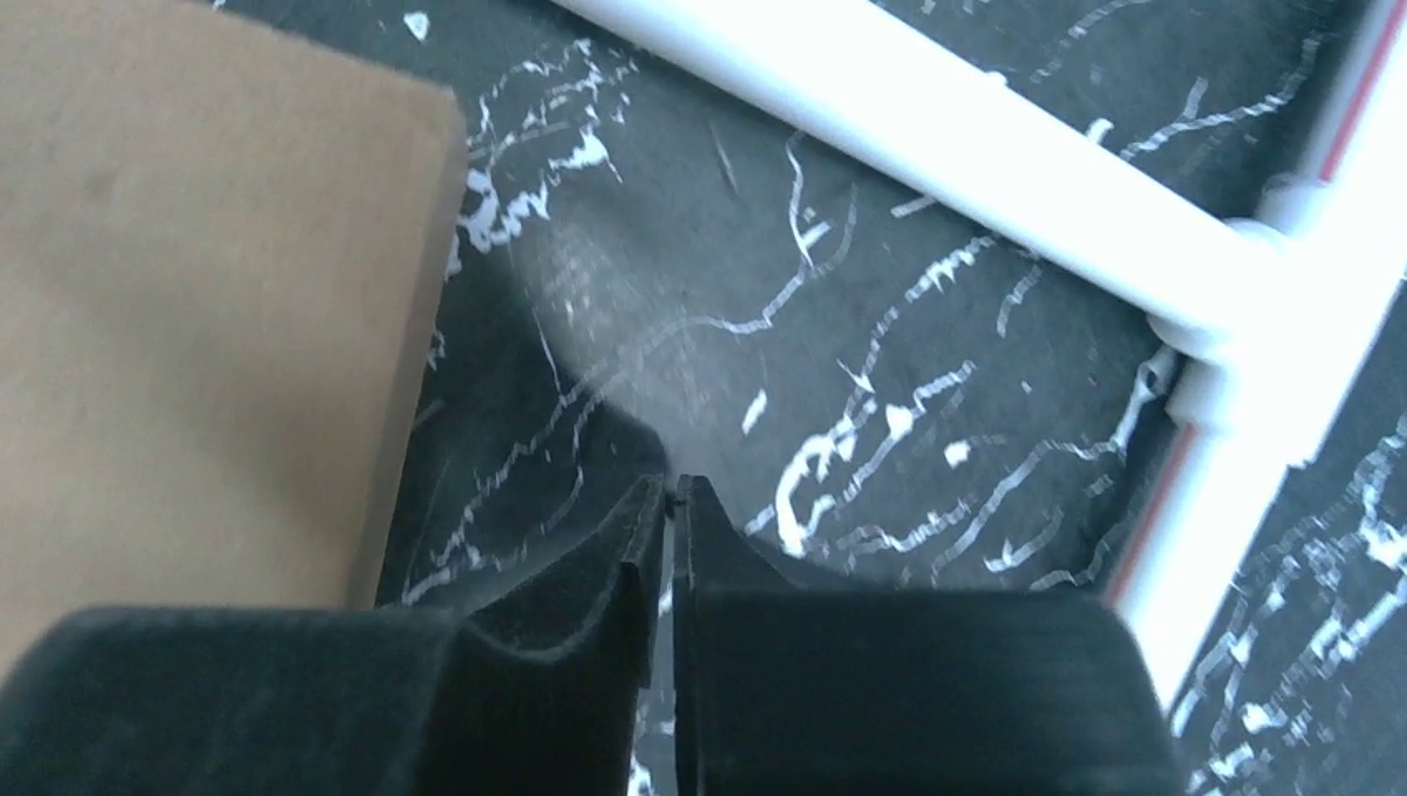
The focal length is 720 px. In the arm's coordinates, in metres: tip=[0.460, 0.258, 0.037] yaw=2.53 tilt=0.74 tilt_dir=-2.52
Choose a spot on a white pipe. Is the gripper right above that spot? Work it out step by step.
White pipe: at (896, 103)
Going straight down, the gripper lands at: (649, 471)
Offset right in the picture ≈ 0.042 m
Offset up in the picture ≈ 0.076 m
Picture right, in the arm's axes = (cos(yaw), sin(yaw)) = (cos(2.53), sin(2.53)) = (-0.819, 0.574)
Picture up, in the arm's axes = (-sin(yaw), cos(yaw)) = (-0.574, -0.819)
Move = offset right × picture right + offset up × picture up = 0.042 × (-0.819, 0.574) + 0.076 × (-0.574, -0.819) = (-0.078, -0.038) m
Target = tip + move = (0.460, 0.258) + (-0.078, -0.038) = (0.382, 0.220) m
Length of the move = √((-0.078)² + (-0.038)²) = 0.087 m
Lined up (within 0.02 m)? 0.087 ≥ 0.02, so no
